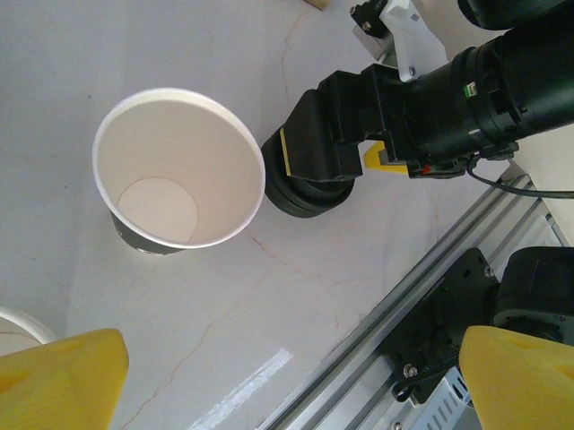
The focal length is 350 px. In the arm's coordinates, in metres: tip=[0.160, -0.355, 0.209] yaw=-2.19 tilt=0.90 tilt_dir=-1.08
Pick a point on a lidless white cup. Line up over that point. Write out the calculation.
Lidless white cup: pixel (180, 167)
Where the gripper would land: (163, 340)
Offset right in the image ≈ -0.006 m (measured in the arm's xy plane; from this camera angle, the point appears right of the landing spot)
Offset up in the image ≈ 0.120 m
Image right, in the arm's axes = (cos(yaw), sin(yaw)) = (cos(-2.19), sin(-2.19)) = (-0.580, -0.814)
Image up, in the arm's axes = (-sin(yaw), cos(yaw)) = (0.814, -0.580)
Move = offset right * image right + offset up * image up = -0.006 * (-0.580, -0.814) + 0.120 * (0.814, -0.580) = (0.101, -0.065) m
Target = tip + move = (0.160, -0.355) + (0.101, -0.065) = (0.261, -0.420) m
Distance to move = sqrt(0.101^2 + (-0.065)^2) = 0.120 m
Lined up to begin with (within 0.02 m)? 0.120 >= 0.02, so no
